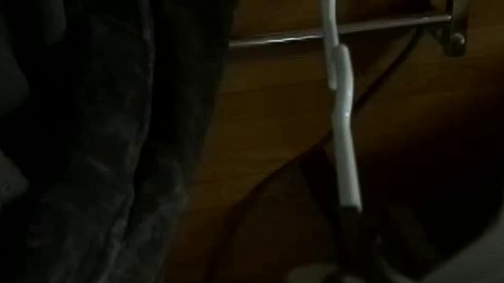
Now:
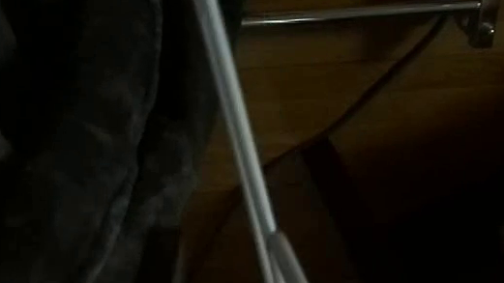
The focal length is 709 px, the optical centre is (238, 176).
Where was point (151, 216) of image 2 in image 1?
[147, 232]
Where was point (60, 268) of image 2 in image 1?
[73, 277]
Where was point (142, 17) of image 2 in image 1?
[135, 58]
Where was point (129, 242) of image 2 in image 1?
[131, 254]
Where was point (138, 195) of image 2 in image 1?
[138, 214]
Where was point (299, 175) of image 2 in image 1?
[296, 183]
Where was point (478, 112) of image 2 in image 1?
[460, 115]
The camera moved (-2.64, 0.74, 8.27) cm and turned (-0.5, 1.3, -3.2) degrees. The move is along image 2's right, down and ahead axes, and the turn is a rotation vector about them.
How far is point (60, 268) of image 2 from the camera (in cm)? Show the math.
In image 1: (73, 277)
Lens distortion: small
Without the rotation = (73, 277) rotated by (0.5, -1.3, 3.2) degrees = (51, 261)
Disparity in x = 51 - 60 = -9 px, too small to triangulate
Estimated depth ≈ 33.0 cm
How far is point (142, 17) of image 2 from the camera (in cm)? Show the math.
In image 1: (135, 58)
Lens distortion: small
Without the rotation = (135, 58) rotated by (0.5, -1.3, 3.2) degrees = (125, 45)
Disparity in y = 45 - 17 = 28 px
Pixels from centre = 45 - 176 = -131 px
Depth = (focal length · move down - pixels from centre · move ahead) / disparity = (709 · 0.74 - (-131) · 8.27) / 28 = (524.66 - (-1083.37)) / 28 = 1608.03 / 28 = 57.4 cm
